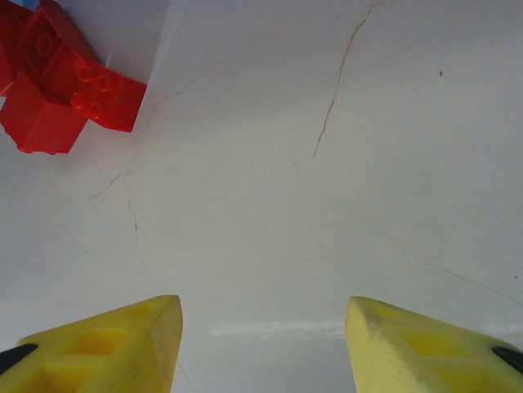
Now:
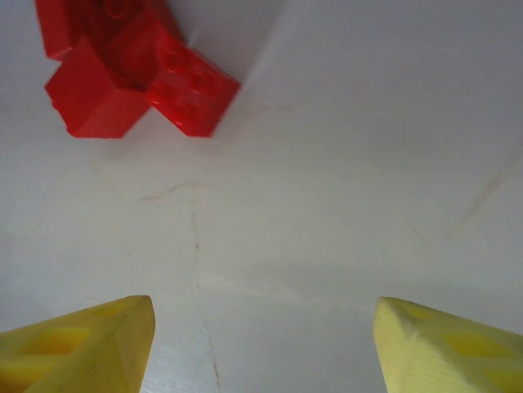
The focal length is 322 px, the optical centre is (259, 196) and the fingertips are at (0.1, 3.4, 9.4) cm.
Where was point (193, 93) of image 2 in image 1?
[102, 92]
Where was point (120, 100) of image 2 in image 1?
[52, 112]
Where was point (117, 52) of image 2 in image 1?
[48, 80]
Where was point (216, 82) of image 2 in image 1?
[118, 81]
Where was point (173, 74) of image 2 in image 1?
[86, 83]
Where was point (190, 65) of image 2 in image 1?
[97, 72]
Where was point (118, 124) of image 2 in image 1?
[59, 137]
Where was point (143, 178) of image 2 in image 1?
[88, 182]
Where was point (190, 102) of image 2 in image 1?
[101, 100]
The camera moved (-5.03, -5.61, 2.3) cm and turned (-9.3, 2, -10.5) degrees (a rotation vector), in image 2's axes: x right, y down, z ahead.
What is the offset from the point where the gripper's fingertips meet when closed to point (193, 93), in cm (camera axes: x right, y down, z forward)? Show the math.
Match in image 1: (102, 92)
Lens distortion: small
With the camera's turn undone = (102, 92) rotated by (9.3, -2, 10.5) degrees = (104, -3)
Shift in y = -3 − 93 = -96 px
Pixels from centre = -3 − 196 = -199 px
Depth = (focal length × move down − pixels from centre × move ahead) / shift = (322 × (-5.61) − (-199) × 2.3) / (-96) = (-1806.42 − (-457.7)) / (-96) = -1348.72 / (-96) = 14.0 cm
Right of the camera = (x − centre x) × depth / focal length = (193 − 259) × 14.0 / 322 = -2.9 cm
Down from the camera = (y − centre y) × depth / focal length = (93 − 196) × 14.0 / 322 = -4.5 cm
Offset = (right, down, depth) − fingertips = (-2.9, -4.5, 14.0) − (0.1, 3.4, 9.4) = (-3.0, -7.9, 4.6) cm
Between the fingers? no
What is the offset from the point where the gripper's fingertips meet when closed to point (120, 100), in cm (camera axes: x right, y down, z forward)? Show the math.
Match in image 1: (52, 112)
Lens distortion: small
With the camera's turn undone = (52, 112) rotated by (9.3, -2, 10.5) degrees = (46, 9)
Shift in y = 9 − 100 = -91 px
Pixels from centre = 9 − 196 = -187 px
Depth = (focal length × move down − pixels from centre × move ahead) / shift = (322 × (-5.61) − (-187) × 2.3) / (-91) = (-1806.42 − (-430.1)) / (-91) = -1376.32 / (-91) = 15.1 cm
Right of the camera = (x − centre x) × depth / focal length = (120 − 259) × 15.1 / 322 = -6.5 cm
Down from the camera = (y − centre y) × depth / focal length = (100 − 196) × 15.1 / 322 = -4.5 cm
Offset = (right, down, depth) − fingertips = (-6.5, -4.5, 15.1) − (0.1, 3.4, 9.4) = (-6.6, -7.9, 5.7) cm
Between the fingers? no
